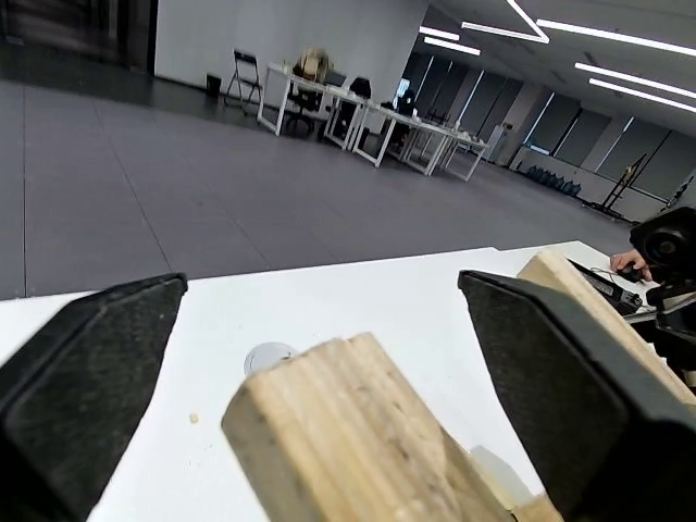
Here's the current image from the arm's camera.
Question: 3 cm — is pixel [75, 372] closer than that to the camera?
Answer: no

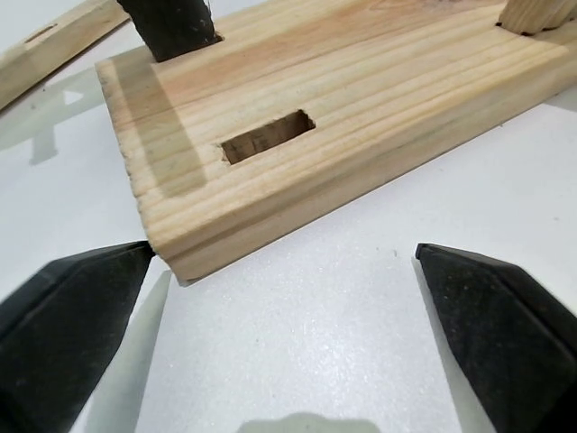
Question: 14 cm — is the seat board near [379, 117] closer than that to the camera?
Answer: yes

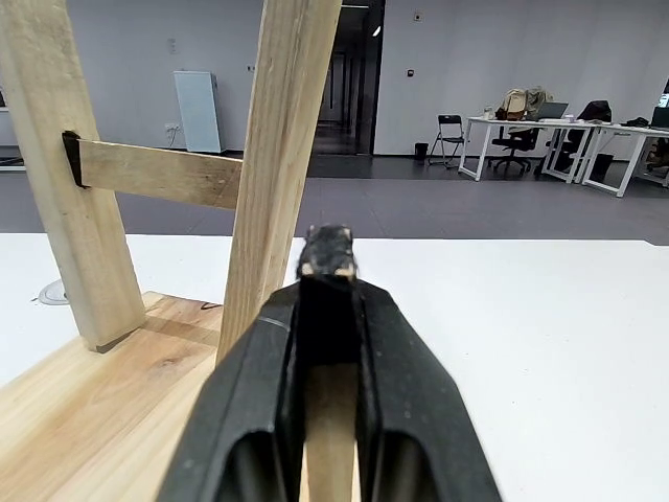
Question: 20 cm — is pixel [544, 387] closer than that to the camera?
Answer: no

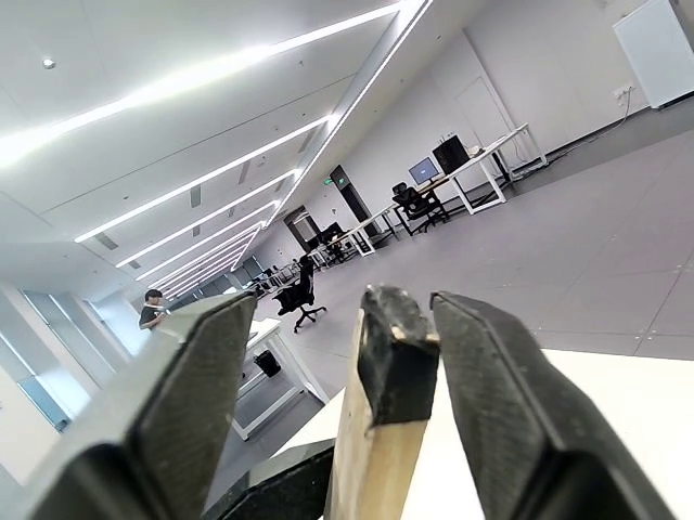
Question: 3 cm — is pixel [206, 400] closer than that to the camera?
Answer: no

